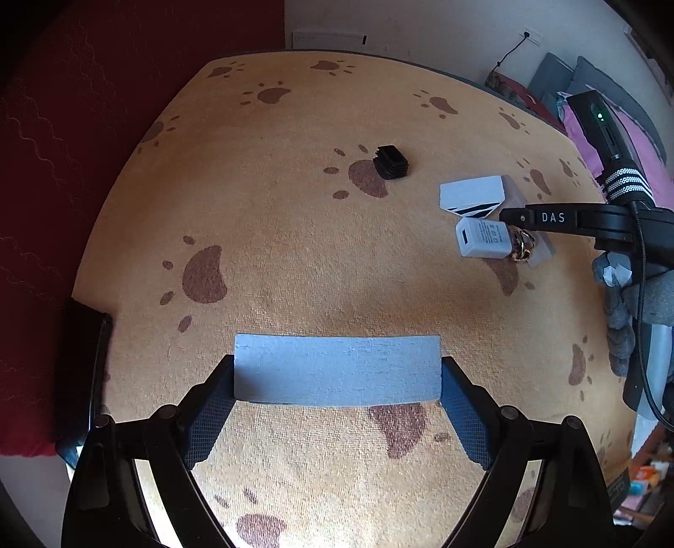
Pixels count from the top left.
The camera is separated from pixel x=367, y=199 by 20.2 cm.
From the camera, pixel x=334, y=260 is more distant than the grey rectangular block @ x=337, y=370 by 8.1 cm.
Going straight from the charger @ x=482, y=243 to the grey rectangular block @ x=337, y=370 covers 15.1 cm.
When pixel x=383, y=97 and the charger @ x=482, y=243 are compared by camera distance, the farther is pixel x=383, y=97.
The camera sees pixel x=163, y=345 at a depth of 15.1 cm.
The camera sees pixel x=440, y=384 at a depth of 10.2 cm.
